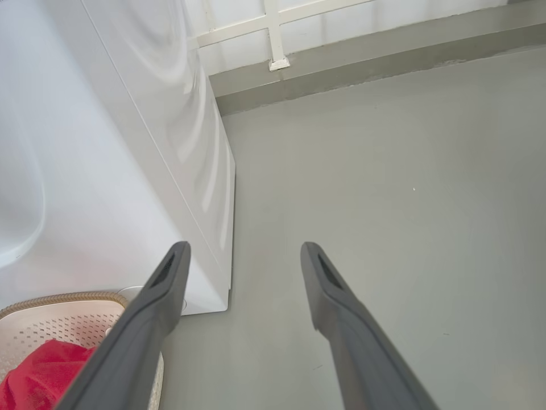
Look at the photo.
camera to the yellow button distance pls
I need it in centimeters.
not in this picture
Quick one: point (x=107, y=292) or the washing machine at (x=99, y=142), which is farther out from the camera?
point (x=107, y=292)
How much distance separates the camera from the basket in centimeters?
37.5
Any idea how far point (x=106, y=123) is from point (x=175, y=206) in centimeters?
12.1
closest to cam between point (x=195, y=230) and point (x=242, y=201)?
point (x=195, y=230)
